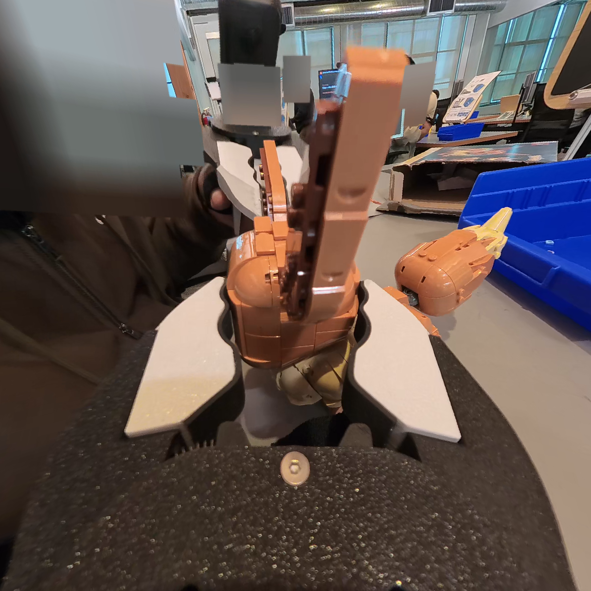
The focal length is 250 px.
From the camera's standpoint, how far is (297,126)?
231.6 centimetres

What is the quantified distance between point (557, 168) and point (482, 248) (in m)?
0.26

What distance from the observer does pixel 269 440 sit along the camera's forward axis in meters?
0.17

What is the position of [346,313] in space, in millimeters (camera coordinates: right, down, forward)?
(24, 8, 114)

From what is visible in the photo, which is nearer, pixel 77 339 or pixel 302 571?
pixel 302 571

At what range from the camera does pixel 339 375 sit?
0.13m

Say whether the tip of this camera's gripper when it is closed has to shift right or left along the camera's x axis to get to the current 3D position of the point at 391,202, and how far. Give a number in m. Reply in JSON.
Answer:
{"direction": "right", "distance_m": 0.194}

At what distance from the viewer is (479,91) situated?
2316mm

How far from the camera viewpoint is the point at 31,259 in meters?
0.22

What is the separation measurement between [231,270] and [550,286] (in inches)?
11.19

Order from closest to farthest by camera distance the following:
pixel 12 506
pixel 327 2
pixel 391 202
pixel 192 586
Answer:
pixel 192 586 → pixel 12 506 → pixel 391 202 → pixel 327 2

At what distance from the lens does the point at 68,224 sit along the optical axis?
263 millimetres

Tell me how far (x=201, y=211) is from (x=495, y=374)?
0.34 metres

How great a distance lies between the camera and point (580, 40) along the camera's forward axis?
1.461 ft

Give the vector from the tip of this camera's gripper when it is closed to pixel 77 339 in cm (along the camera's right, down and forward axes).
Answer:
(-20.7, 5.0, 9.1)

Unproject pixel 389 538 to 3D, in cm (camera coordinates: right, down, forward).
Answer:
(1.6, 4.1, 4.1)

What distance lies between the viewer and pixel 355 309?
0.12 metres

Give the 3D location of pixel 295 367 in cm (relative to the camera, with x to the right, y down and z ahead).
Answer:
(0.0, 4.1, 14.1)

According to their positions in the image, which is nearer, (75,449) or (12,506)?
(75,449)

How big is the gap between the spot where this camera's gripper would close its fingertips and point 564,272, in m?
0.24

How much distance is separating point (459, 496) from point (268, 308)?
0.08 metres

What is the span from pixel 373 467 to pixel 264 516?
0.074ft

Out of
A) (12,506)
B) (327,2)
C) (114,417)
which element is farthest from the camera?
(327,2)

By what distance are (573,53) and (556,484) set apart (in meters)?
0.74

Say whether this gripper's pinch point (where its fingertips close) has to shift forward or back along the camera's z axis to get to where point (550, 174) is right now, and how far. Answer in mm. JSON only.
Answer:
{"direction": "forward", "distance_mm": 162}

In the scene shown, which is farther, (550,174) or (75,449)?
(550,174)

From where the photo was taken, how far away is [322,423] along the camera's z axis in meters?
0.17
